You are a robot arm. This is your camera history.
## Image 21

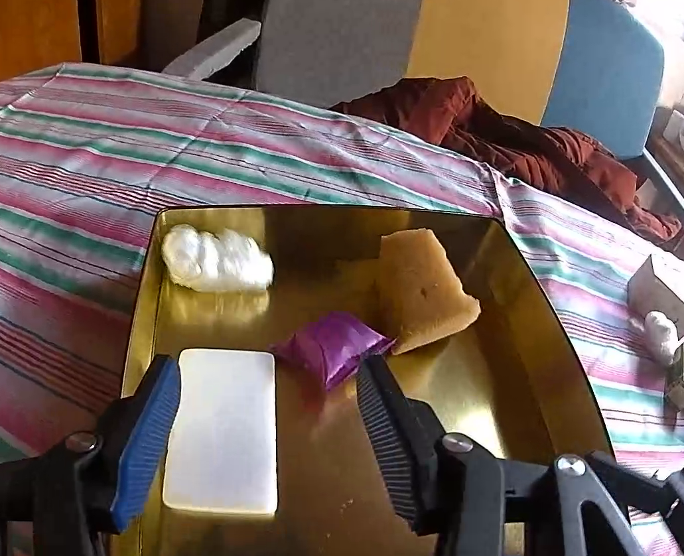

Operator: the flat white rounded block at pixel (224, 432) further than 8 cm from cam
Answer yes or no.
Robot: yes
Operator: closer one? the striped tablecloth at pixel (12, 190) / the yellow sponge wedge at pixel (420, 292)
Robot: the yellow sponge wedge
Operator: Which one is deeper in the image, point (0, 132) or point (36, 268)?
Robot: point (0, 132)
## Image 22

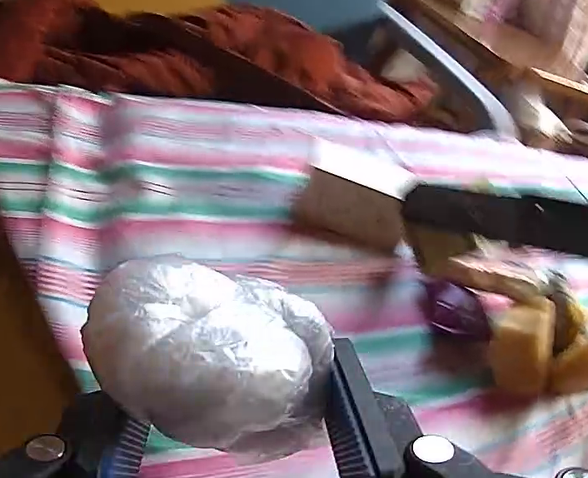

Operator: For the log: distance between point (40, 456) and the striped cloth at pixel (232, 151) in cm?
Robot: ~41.1 cm
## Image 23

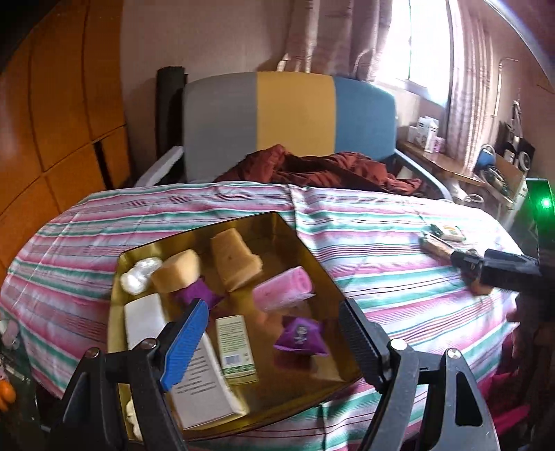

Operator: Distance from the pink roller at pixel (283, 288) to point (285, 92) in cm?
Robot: ~97.4 cm
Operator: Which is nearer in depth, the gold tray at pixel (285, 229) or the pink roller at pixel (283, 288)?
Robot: the pink roller
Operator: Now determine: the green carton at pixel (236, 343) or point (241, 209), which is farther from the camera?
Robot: point (241, 209)
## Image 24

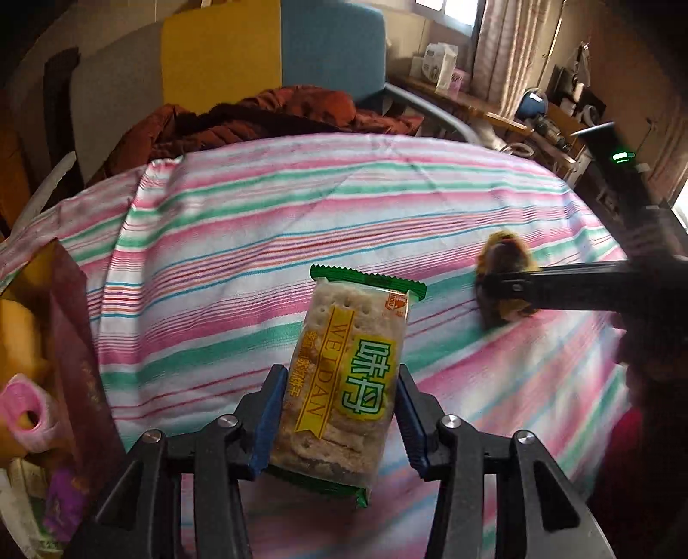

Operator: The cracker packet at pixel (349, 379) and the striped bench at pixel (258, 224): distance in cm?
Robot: ~16.5 cm
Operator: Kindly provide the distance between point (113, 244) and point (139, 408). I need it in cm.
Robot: ~16.7 cm
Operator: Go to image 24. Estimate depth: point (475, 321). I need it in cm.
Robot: ~18.4 cm
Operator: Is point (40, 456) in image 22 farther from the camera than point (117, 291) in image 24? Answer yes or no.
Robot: no
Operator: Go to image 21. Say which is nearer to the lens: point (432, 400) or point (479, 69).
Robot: point (432, 400)
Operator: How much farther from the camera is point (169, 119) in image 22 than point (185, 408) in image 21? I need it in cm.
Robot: 26.7 cm
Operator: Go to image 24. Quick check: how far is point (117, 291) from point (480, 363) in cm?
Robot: ~28.5 cm
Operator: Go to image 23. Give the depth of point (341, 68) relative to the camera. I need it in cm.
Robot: ~84.5 cm
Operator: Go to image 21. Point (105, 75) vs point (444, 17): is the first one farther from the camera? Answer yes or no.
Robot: no
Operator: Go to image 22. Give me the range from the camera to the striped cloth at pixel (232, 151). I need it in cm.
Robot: ~46.6 cm
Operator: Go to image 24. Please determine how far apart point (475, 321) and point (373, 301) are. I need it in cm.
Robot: ~11.1 cm
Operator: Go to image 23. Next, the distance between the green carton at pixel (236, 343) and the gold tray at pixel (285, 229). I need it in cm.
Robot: ~19.2 cm
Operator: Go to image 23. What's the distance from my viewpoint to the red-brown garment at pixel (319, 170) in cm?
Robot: ~64.4 cm
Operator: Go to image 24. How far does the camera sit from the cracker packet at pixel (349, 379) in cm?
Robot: ~10.3 cm
